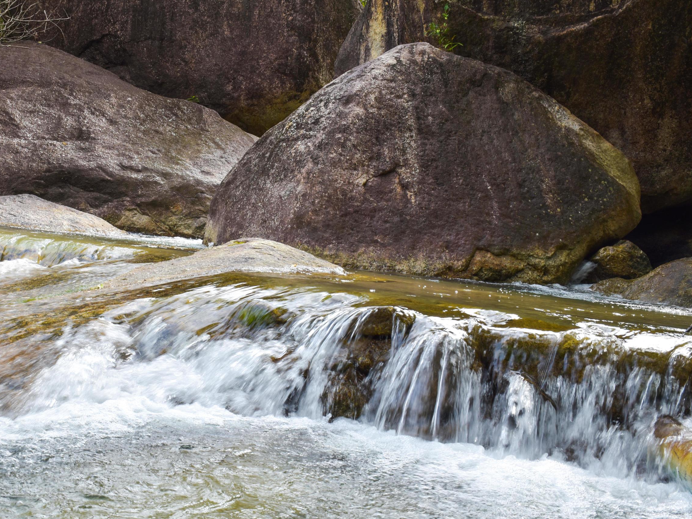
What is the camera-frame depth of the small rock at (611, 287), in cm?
528.1
